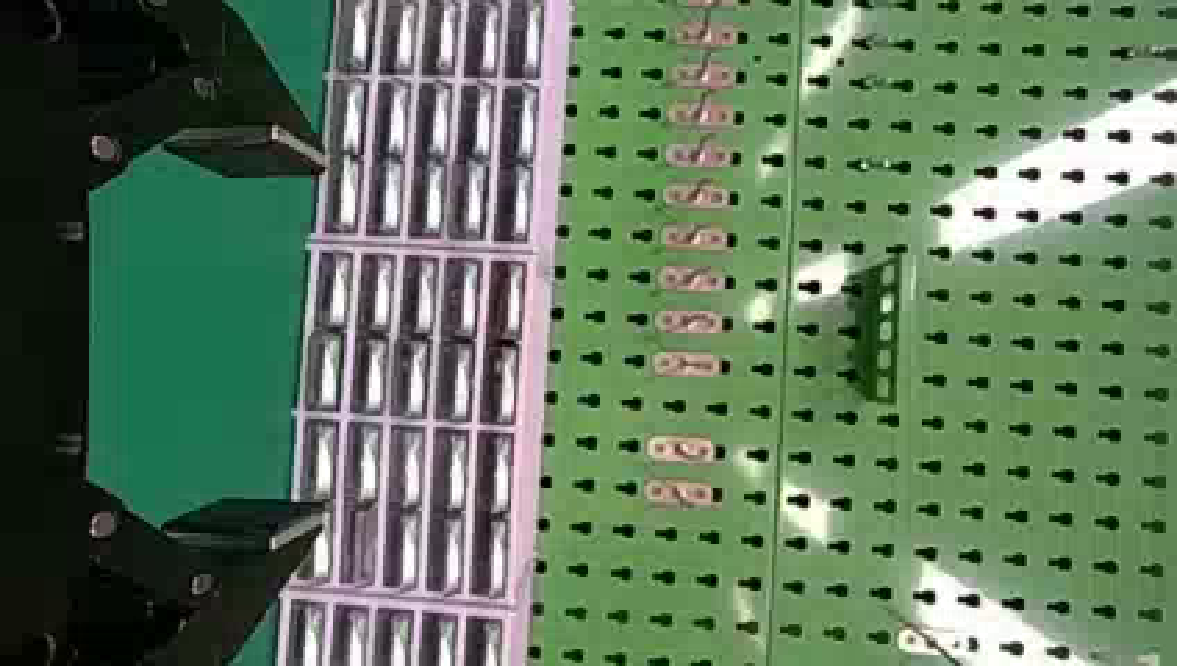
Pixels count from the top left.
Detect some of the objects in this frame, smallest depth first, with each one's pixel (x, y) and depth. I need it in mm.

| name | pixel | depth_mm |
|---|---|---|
| silver metal part | [498, 531] | 552 |
| silver metal part | [415, 356] | 555 |
| silver metal part | [403, 534] | 557 |
| silver metal part | [503, 362] | 557 |
| silver metal part | [373, 353] | 560 |
| silver metal part | [323, 437] | 563 |
| silver metal part | [326, 348] | 563 |
| silver metal part | [367, 439] | 564 |
| silver metal part | [378, 276] | 567 |
| silver metal part | [334, 270] | 570 |
| silver metal part | [420, 273] | 571 |
| green pegboard | [911, 387] | 688 |

